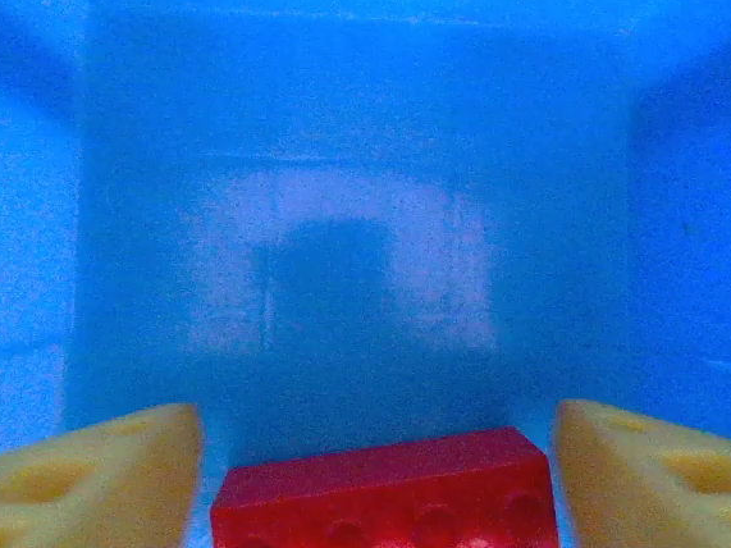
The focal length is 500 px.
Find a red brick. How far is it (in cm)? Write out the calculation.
Pixel: (384, 496)
Edges: (222, 487), (551, 487)
Span in pixels = 551 - 222 = 329 px
Actual span ~ 6.1 cm
Distance from the camera = focal length * actual span / span in pixels = 500 * 6.1 / 329 = 9.3 cm
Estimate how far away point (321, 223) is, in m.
0.111
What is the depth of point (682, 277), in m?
0.106
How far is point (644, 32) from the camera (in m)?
0.116
